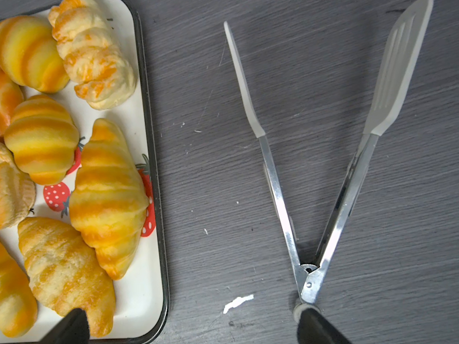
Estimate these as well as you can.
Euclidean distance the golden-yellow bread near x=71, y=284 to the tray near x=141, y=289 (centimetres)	6.8
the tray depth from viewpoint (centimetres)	26.6
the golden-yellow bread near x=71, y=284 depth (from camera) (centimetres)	24.1
